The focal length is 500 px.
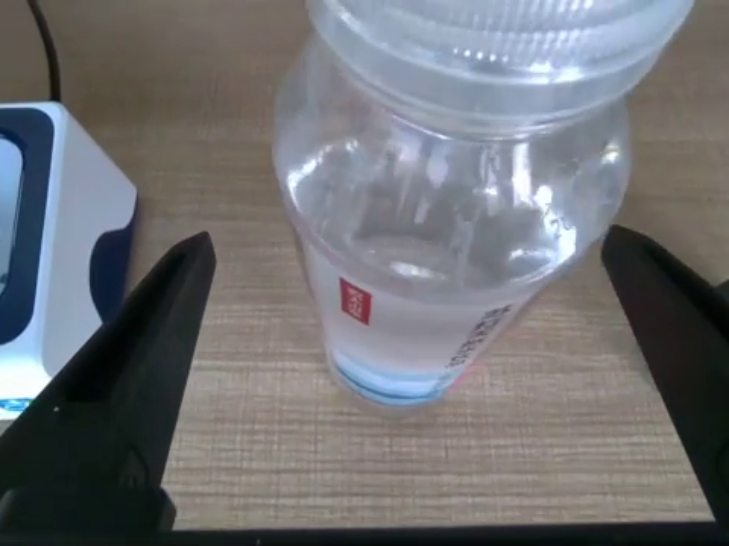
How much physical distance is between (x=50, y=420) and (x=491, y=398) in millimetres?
176

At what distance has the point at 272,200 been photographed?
0.829 feet

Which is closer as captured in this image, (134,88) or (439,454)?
(439,454)

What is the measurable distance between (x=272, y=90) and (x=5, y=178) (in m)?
0.149

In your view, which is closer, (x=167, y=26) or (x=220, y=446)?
(x=220, y=446)

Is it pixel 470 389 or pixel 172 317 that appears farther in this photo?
pixel 470 389

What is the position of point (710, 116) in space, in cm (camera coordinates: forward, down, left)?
(27.7, -8.9, -19.5)

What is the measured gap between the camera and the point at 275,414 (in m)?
0.210

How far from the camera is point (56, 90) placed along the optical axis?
276mm

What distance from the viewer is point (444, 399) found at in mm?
212

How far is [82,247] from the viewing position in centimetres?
19.0

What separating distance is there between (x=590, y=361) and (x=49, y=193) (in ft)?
0.743

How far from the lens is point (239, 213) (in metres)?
0.249

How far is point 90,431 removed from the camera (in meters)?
0.069

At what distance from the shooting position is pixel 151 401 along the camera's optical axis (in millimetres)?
83

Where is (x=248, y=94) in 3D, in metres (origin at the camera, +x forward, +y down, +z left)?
(0.283, -0.102, 0.066)

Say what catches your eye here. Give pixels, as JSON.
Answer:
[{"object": "bottle", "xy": [453, 226]}]

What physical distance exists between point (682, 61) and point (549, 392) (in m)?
0.226
